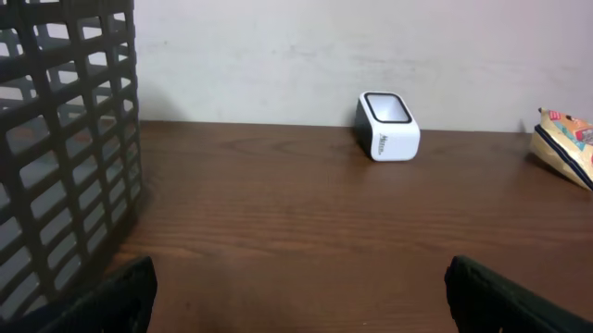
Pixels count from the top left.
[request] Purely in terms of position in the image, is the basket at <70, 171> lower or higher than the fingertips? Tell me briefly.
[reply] In the image, the basket at <70, 171> appears higher than the fingertips.
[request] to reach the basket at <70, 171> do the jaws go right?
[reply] Nope
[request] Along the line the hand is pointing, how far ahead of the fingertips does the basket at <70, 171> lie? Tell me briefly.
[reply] The approach depth from the fingertips to the basket at <70, 171> is about 4.2 inches.
